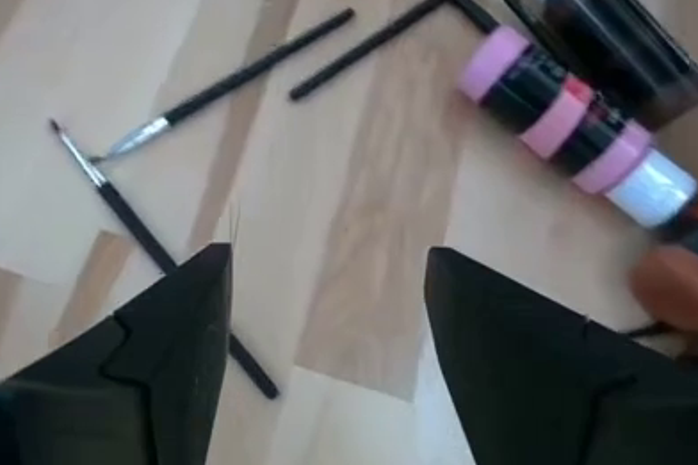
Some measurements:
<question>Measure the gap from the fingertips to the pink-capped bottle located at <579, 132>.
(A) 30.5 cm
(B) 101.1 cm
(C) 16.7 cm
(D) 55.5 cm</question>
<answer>(C) 16.7 cm</answer>
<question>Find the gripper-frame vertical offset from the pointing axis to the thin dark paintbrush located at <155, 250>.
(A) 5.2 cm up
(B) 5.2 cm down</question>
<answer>(B) 5.2 cm down</answer>
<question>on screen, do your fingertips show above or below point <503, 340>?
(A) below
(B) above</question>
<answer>(B) above</answer>
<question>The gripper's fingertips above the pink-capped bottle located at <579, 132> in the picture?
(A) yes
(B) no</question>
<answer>(B) no</answer>
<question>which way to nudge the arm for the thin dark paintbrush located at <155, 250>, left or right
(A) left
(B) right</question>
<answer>(A) left</answer>
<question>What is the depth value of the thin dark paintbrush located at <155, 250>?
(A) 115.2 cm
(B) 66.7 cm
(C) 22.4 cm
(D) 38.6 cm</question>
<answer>(C) 22.4 cm</answer>
